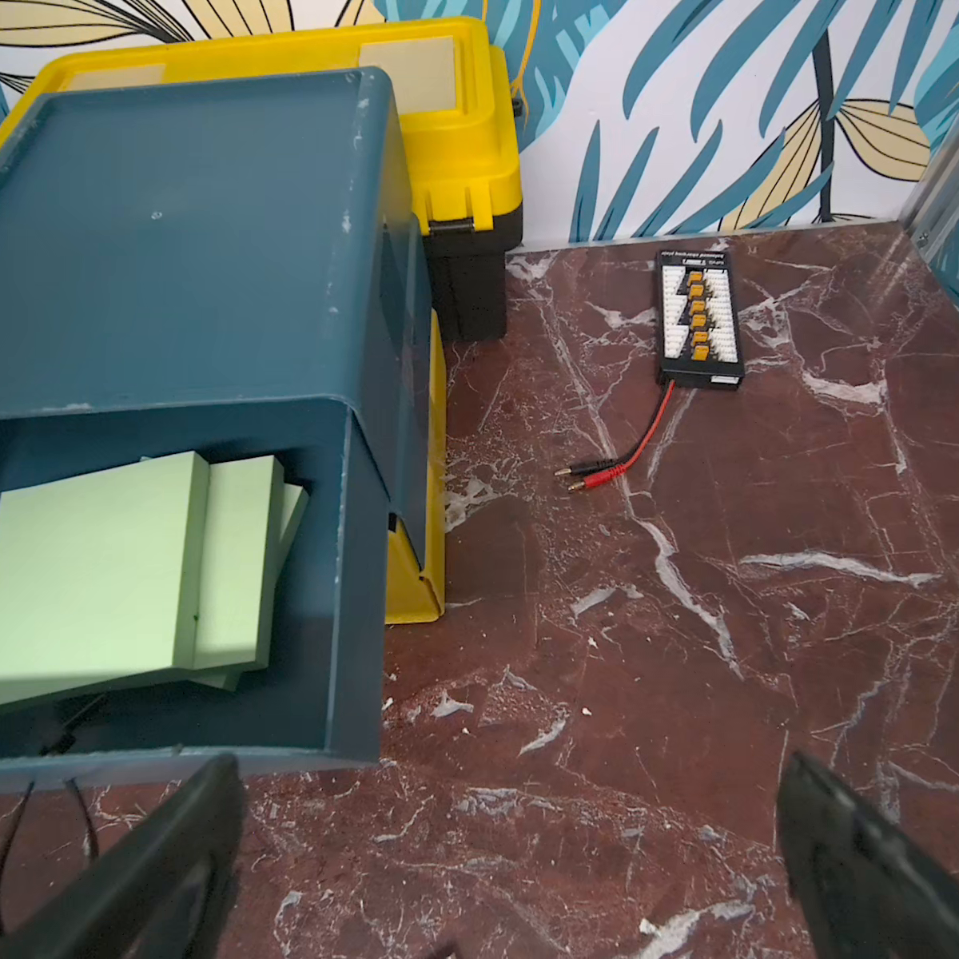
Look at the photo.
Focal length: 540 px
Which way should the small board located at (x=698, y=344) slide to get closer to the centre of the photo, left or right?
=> left
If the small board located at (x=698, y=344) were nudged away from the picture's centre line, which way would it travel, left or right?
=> right
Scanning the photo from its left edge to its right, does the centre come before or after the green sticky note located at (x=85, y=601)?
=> after
